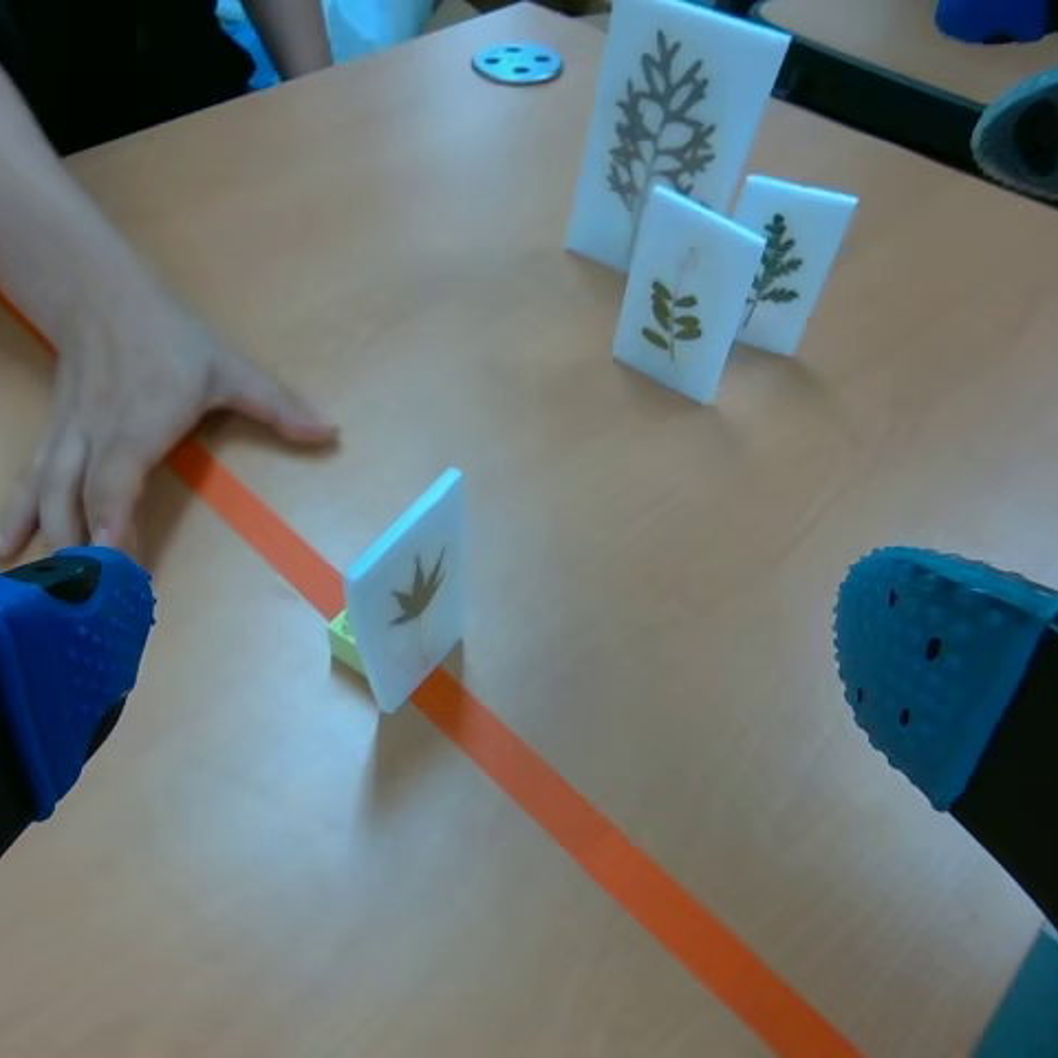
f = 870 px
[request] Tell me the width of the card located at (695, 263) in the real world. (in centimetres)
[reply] Roughly 5.9 centimetres.
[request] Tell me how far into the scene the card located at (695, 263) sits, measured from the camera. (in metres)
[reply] It's roughly 0.418 metres from the lens.
